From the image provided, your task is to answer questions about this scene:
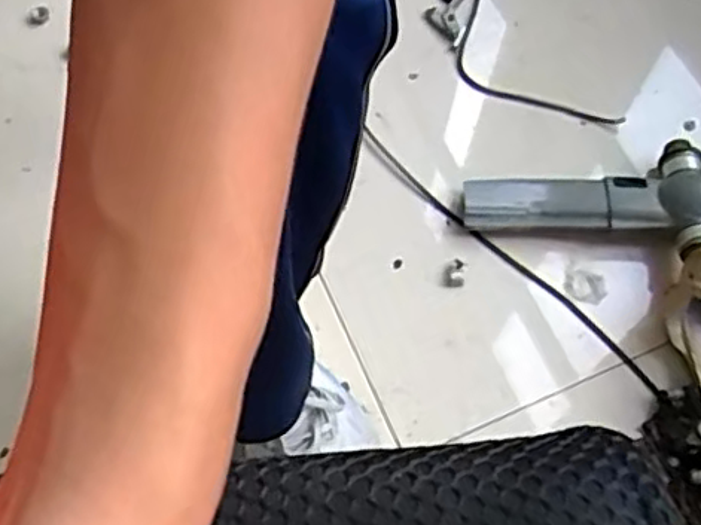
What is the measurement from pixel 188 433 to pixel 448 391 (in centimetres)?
64.8

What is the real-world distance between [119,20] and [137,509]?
0.113 metres

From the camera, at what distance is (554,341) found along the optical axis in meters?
0.805

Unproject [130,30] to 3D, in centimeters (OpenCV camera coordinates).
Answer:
(-5.2, -5.5, 19.6)

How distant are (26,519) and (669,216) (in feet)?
2.425

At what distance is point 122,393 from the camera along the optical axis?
0.160m

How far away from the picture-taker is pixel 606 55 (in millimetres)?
1102

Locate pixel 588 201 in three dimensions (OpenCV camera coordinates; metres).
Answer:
(0.235, -0.060, 0.827)

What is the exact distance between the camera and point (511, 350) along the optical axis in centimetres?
79.7

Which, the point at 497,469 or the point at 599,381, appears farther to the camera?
the point at 599,381

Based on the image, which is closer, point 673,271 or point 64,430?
point 64,430

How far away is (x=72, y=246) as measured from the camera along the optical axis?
18.5 centimetres

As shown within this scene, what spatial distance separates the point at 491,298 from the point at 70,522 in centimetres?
69.2

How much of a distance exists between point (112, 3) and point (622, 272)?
2.279 feet

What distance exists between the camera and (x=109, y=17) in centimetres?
20.2

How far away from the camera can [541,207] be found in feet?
2.717

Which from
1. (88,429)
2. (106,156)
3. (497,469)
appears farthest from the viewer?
(497,469)

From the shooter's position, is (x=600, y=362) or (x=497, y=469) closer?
(x=497, y=469)

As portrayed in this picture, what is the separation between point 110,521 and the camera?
150 millimetres

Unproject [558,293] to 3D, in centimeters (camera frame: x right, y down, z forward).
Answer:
(20.2, 3.0, 81.7)

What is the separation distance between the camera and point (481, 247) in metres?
0.829

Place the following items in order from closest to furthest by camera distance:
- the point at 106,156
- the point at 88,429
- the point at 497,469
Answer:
the point at 88,429 < the point at 106,156 < the point at 497,469

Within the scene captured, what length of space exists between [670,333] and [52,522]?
728 mm
